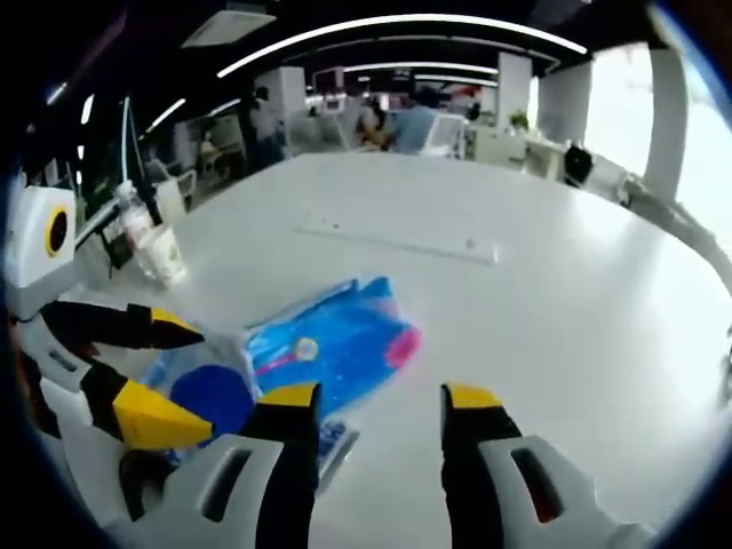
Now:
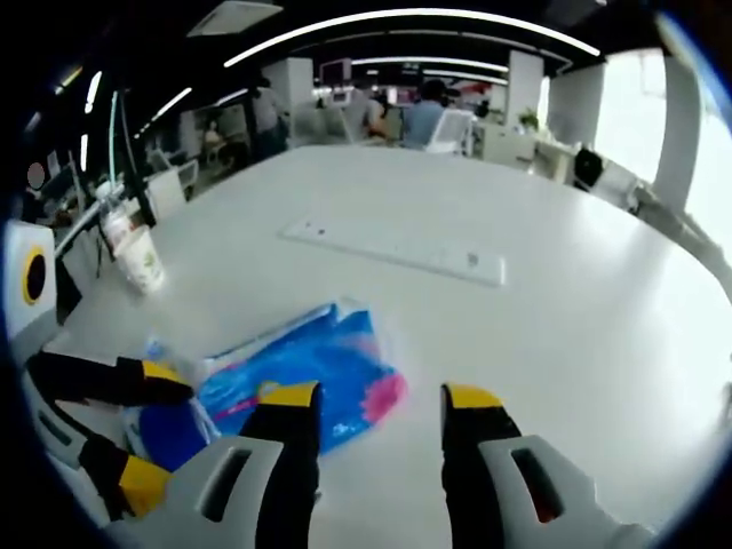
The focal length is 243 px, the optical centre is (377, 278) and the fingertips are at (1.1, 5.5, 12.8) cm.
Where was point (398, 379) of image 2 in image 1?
[415, 331]
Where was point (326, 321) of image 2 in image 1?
[349, 293]
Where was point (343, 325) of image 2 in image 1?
[365, 291]
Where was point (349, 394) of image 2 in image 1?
[373, 348]
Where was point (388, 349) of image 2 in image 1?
[405, 309]
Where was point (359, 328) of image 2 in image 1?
[379, 294]
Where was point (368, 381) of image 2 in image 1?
[389, 336]
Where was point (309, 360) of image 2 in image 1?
[339, 321]
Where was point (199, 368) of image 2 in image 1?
[236, 339]
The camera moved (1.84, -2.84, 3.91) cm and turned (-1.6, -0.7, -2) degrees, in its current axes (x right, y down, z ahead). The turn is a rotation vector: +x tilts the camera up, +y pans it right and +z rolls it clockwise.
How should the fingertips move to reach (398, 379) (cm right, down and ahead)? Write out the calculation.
In image 1: (415, 331)
Lens distortion: small
With the camera's turn undone = (415, 331) rotated by (1.6, 0.7, 2) degrees = (416, 325)
Disparity in y = 325 - 379 = -54 px
Pixels from centre = 325 - 278 = 47 px
Depth = (focal length * move down - pixels from centre * move ahead) / disparity = (243 * (-2.84) - 47 * 3.91) / (-54) = (-690.12 - 183.77) / (-54) = -873.89 / (-54) = 16.2 cm
Right of the camera: about 1.5 cm
Down from the camera: about 7.1 cm
From the fingertips = (right, down, depth) - fingertips = (1.5, 7.1, 16.2) - (1.1, 5.5, 12.8) = (0.4, 1.6, 3.4) cm
Would closing now pinch that exact spot? no
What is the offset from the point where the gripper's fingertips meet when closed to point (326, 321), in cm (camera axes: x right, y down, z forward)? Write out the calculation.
In image 1: (349, 293)
Lens distortion: small
With the camera's turn undone = (349, 293) rotated by (1.6, 0.7, 2) degrees = (352, 285)
Disparity in y = 285 - 321 = -36 px
Pixels from centre = 285 - 278 = 7 px
Depth = (focal length * move down - pixels from centre * move ahead) / disparity = (243 * (-2.84) - 7 * 3.91) / (-36) = (-690.12 - 27.37) / (-36) = -717.49 / (-36) = 19.9 cm
Right of the camera = (x - centre x) * depth / focal length = (326 - 377) * 19.9 / 243 = -4.2 cm
Down from the camera = (y - centre y) * depth / focal length = (321 - 278) * 19.9 / 243 = 3.5 cm
From the fingertips = (right, down, depth) - fingertips = (-4.2, 3.5, 19.9) - (1.1, 5.5, 12.8) = (-5.3, -2.0, 7.1) cm
Would closing now pinch that exact spot? no
